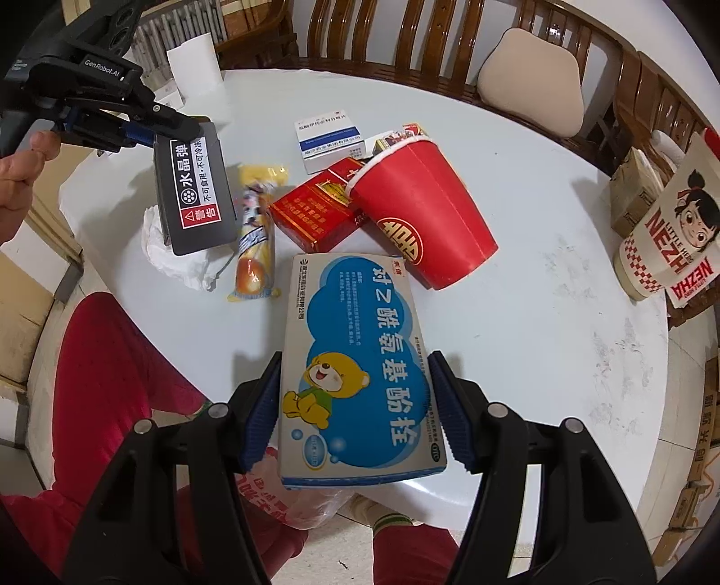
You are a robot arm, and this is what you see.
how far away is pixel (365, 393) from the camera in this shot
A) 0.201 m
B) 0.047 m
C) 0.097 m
C
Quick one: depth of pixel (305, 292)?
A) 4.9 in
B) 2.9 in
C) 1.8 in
A
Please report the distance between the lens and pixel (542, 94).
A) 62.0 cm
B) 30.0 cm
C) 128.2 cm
A
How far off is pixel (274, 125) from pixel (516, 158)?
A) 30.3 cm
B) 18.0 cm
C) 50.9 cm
A
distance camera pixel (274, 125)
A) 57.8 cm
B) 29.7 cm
B
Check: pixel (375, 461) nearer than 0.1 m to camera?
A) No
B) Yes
B
